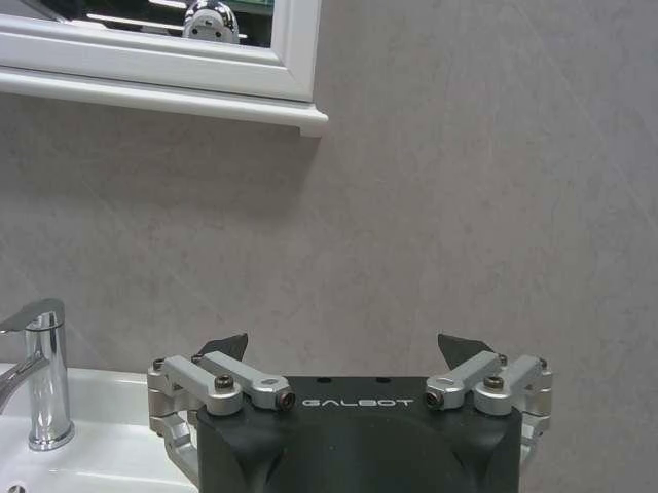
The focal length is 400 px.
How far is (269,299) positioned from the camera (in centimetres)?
58.3

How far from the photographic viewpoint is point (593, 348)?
61.6 centimetres

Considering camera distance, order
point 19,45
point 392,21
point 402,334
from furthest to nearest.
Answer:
point 402,334
point 392,21
point 19,45

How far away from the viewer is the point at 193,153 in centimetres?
53.8

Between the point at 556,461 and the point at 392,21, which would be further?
the point at 556,461

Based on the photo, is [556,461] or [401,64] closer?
[401,64]

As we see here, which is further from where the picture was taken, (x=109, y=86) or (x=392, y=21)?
(x=392, y=21)

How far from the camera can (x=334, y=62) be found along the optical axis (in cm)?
52.3

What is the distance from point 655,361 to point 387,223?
48.1cm

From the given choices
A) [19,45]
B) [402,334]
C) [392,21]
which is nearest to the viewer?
[19,45]

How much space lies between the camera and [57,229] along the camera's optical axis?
0.548m

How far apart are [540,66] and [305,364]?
531 millimetres

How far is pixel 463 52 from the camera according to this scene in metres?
0.526

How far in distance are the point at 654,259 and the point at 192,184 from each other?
0.679 m

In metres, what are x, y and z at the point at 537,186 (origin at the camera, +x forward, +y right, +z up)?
(0.568, 0.305, 0.089)

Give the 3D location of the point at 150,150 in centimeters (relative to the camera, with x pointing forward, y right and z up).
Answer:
(53.5, -23.1, 13.2)

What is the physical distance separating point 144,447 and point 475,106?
646 mm

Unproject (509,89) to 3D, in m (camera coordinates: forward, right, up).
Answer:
(0.539, 0.252, 0.215)

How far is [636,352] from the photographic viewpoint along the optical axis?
0.618 m

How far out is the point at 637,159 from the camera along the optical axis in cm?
56.1

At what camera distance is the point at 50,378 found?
1.625ft

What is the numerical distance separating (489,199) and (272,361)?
0.395m

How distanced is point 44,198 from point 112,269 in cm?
12.9
